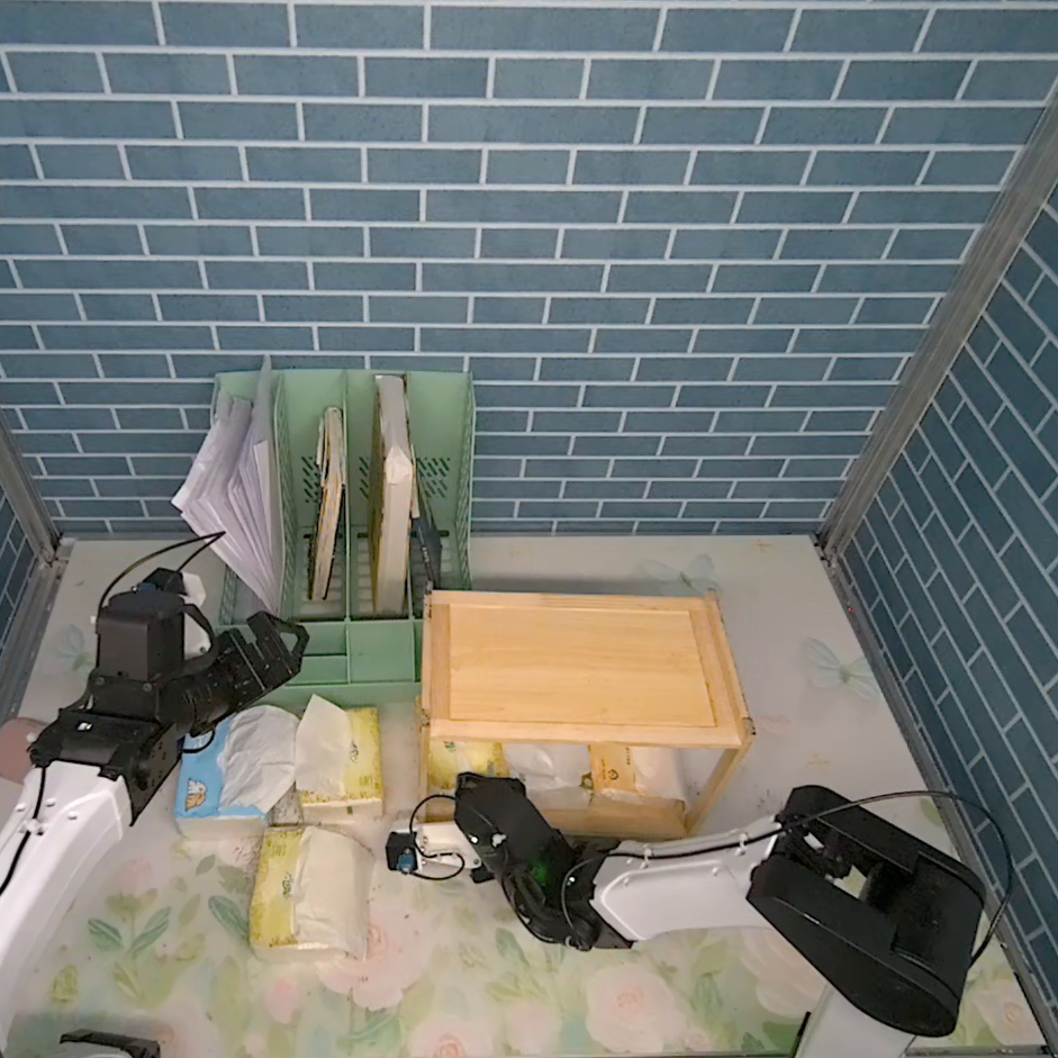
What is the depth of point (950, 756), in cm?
102.4
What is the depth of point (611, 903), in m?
0.64
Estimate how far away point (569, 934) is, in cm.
67.7
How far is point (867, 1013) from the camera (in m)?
0.50
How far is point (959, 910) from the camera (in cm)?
48.9
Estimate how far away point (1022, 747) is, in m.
0.90
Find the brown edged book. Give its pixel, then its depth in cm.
(333, 490), 101.1 cm
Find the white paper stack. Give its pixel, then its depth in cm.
(229, 490), 92.3 cm
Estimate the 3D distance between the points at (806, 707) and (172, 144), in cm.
98.7
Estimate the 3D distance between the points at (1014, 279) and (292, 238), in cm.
80.2
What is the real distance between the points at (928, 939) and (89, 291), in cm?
101.2
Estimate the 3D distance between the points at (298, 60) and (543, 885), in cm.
79.6
